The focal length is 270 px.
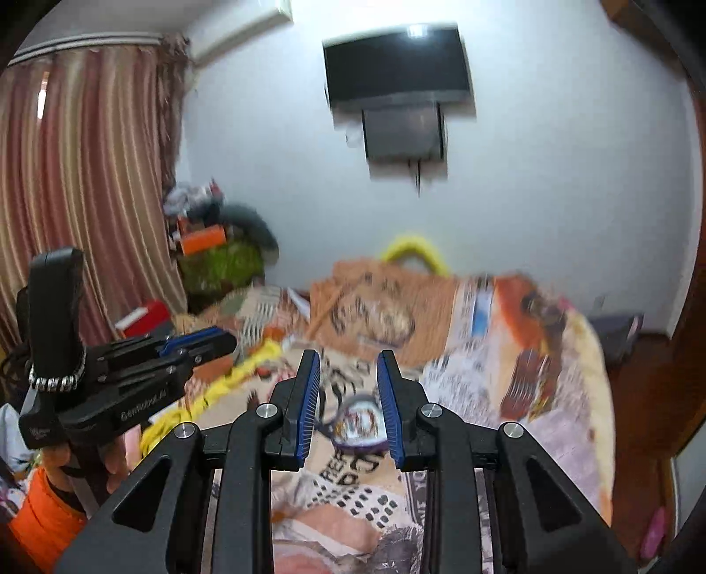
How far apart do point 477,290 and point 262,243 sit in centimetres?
138.5

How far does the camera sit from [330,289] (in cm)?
74.5

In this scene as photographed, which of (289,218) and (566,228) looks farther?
(289,218)

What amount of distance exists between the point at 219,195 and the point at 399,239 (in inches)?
46.28

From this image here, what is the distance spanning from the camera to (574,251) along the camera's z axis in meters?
1.068

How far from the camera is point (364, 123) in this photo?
3.900ft

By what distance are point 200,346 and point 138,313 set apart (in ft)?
3.913

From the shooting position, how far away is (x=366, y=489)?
261 mm

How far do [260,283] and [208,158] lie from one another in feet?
3.525

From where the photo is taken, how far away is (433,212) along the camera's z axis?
1334 millimetres

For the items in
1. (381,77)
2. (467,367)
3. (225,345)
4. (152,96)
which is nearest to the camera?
(225,345)

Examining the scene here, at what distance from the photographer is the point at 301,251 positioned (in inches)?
69.28

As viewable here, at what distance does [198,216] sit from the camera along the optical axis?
1431 millimetres

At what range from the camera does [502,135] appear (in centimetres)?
100.5

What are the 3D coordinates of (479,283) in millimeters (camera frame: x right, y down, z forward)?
(434, -29, 800)

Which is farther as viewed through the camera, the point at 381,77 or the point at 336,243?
the point at 336,243

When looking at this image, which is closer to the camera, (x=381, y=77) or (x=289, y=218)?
(x=381, y=77)

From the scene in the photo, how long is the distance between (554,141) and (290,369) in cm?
150.7

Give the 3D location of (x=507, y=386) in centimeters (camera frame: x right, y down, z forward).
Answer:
(30.3, 17.5, 41.9)

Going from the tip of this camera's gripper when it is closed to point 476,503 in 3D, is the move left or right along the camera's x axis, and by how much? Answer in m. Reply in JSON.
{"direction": "right", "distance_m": 0.029}

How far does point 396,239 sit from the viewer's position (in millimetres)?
1483

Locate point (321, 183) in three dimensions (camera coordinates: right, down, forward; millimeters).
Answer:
(-129, -631, 1504)

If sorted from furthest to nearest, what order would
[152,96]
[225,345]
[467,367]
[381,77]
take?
[152,96], [381,77], [467,367], [225,345]

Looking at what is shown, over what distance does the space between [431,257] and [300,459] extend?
1.462m

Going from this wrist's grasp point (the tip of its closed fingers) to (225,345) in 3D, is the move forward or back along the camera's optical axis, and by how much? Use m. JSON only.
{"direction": "forward", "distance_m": 0.065}

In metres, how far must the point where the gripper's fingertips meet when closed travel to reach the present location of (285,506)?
0.283

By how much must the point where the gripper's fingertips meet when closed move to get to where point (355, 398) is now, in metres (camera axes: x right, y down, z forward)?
(0.017, 0.132, 0.281)
